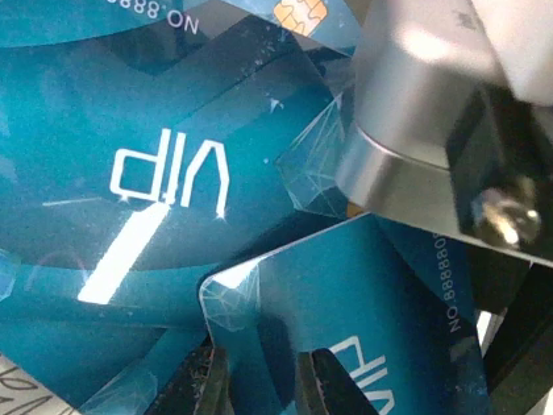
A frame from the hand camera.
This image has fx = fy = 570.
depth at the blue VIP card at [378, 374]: 11.8 cm
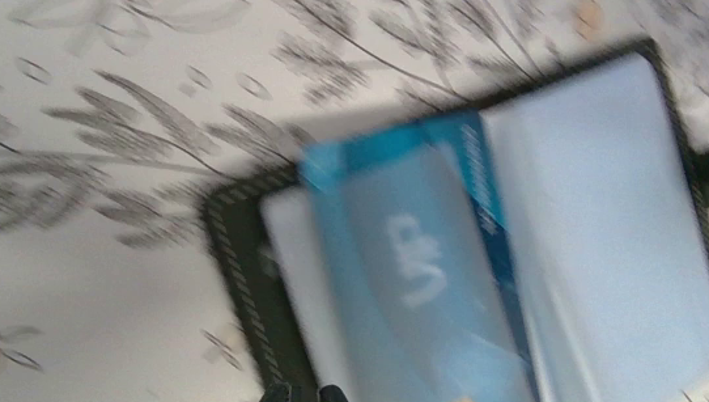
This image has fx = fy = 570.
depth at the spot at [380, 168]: 13.5 cm
